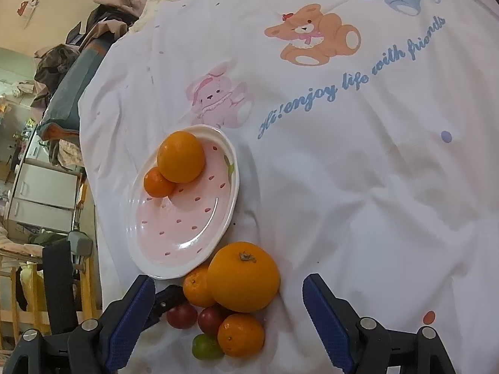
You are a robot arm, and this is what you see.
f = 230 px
Should the photographer's focus distance for the large orange near (242, 272) be set nearer or farther compared with that for the pink bunny?
nearer

If the gripper traveled in a straight line from the camera to each object, which trip would be shorter, the large orange near (242, 272) or the pink bunny?
the large orange

